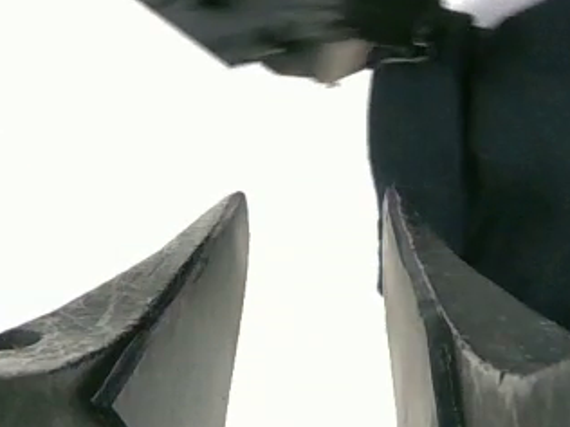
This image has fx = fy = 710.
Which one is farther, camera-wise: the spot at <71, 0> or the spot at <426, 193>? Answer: The spot at <71, 0>.
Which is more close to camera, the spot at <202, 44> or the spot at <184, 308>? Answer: The spot at <184, 308>.
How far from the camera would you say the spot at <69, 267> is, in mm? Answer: ~290 millimetres.
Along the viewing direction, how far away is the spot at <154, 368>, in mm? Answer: ~85 millimetres.
